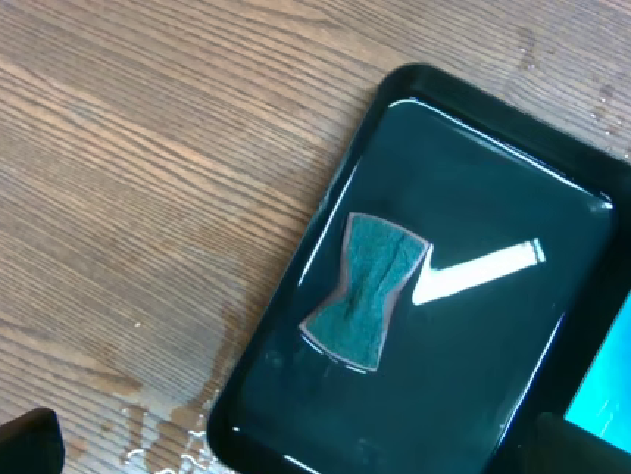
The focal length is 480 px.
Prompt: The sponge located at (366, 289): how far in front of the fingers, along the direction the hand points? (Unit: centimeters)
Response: 19.0

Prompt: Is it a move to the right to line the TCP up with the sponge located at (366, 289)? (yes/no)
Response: Yes.

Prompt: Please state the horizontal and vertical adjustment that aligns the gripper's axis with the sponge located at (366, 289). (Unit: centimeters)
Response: right 4.5 / down 7.1

